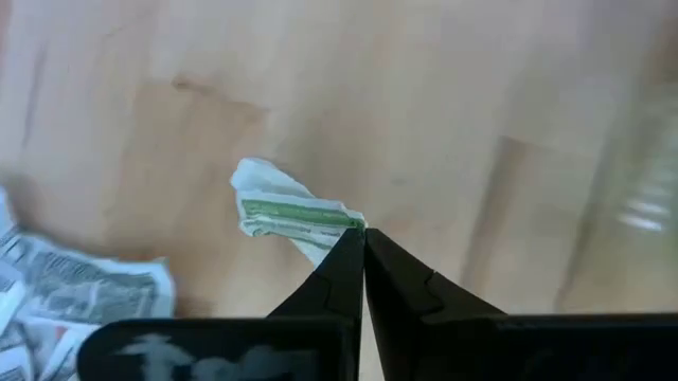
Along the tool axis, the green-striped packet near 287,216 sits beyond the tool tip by 16 millimetres.
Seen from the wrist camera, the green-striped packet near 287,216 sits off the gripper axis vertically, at 3 millimetres up.
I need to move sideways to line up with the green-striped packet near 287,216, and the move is 28 millimetres left.
